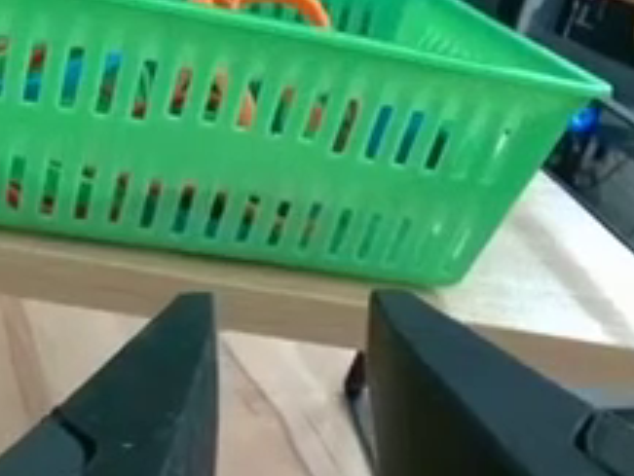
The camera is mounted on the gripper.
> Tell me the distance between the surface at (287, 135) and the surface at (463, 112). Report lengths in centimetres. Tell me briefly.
Straight line: 3.7cm.
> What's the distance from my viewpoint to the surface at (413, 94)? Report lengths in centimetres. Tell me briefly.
Close to 19.7cm.
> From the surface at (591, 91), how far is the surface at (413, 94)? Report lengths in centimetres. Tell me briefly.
About 3.8cm.
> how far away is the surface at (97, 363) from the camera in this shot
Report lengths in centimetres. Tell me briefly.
Close to 42.2cm.
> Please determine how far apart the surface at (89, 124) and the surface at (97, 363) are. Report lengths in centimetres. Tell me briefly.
Around 25.3cm.
